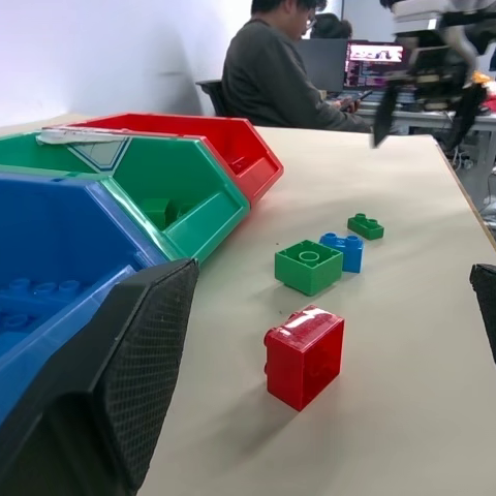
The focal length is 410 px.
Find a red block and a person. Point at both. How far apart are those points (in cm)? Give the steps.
Red block: pixel (303, 357), depth ≈ 16.7 cm
Person: pixel (276, 71), depth ≈ 103.7 cm
Offset across the image ≈ 50.1 cm
Depth offset = 103.7 − 16.7 = 87.0 cm
Total distance = √(offset across the image² + depth offset²) = √(50.1² + 87.0²) = 100.4 cm
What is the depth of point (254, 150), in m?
0.422
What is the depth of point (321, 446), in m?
0.161
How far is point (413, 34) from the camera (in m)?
0.349
